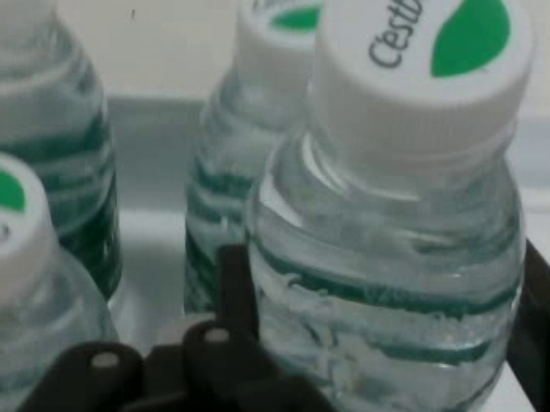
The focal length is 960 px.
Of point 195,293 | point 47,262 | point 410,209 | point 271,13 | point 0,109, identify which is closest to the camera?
point 410,209

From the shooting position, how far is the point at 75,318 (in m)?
0.242

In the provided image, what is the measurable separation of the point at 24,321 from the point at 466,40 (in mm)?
129

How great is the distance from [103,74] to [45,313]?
290mm

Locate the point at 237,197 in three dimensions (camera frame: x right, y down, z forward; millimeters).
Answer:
(-12, -3, 298)

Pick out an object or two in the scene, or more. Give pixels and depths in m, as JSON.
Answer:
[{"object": "held bottle", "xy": [405, 208], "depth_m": 0.159}]

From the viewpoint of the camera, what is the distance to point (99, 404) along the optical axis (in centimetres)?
12.8

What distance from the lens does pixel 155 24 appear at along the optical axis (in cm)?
52.9

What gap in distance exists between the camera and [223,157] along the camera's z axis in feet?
0.959

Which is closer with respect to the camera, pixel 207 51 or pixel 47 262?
pixel 47 262

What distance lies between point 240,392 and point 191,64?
15.91 inches

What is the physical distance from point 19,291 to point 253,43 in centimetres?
9.2

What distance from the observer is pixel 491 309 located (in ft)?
0.558

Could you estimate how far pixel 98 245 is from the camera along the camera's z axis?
34.6 centimetres

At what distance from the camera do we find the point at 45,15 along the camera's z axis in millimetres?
273

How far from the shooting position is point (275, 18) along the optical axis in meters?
0.256

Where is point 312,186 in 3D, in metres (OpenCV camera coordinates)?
(0.006, -0.003, 0.165)

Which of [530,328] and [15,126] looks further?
[15,126]
